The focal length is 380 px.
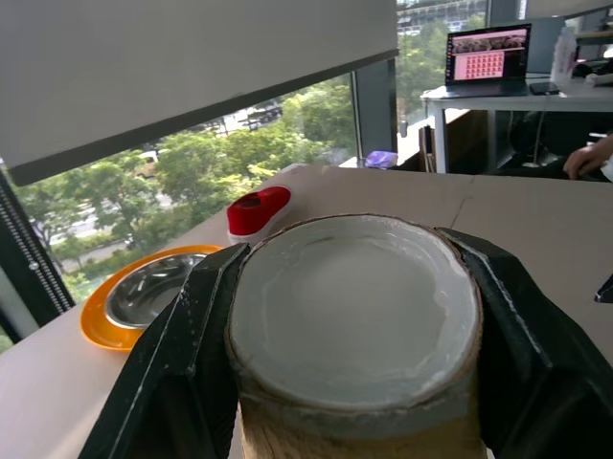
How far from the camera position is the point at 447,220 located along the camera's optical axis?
1.784 feet

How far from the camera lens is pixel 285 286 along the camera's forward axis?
78mm

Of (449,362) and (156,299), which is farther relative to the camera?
(156,299)

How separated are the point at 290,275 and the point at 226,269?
0.044 ft

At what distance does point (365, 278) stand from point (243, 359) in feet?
0.097

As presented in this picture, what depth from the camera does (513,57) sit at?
141.9cm

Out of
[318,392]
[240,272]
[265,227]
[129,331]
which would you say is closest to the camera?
[318,392]

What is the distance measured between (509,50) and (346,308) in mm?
1683

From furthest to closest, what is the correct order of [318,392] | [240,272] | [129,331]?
[129,331]
[240,272]
[318,392]

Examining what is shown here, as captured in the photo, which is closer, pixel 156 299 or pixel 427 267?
pixel 427 267

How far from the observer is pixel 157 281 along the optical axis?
1.523 feet

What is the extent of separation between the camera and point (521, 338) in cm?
5.7

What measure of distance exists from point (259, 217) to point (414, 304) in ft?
1.631

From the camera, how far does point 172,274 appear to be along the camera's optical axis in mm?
475

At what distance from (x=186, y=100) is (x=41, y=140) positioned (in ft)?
0.999

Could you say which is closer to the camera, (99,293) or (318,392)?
(318,392)

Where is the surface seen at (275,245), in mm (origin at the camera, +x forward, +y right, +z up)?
(87, -7, -4)

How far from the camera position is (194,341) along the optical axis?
61mm

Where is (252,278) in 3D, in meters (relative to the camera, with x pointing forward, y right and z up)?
(0.079, -0.011, -0.010)

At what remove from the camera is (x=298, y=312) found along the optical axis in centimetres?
7.3

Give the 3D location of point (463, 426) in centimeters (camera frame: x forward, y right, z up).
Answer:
(6.3, 2.6, -3.3)

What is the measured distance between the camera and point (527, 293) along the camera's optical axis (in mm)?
64

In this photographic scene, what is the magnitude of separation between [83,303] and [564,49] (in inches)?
63.26
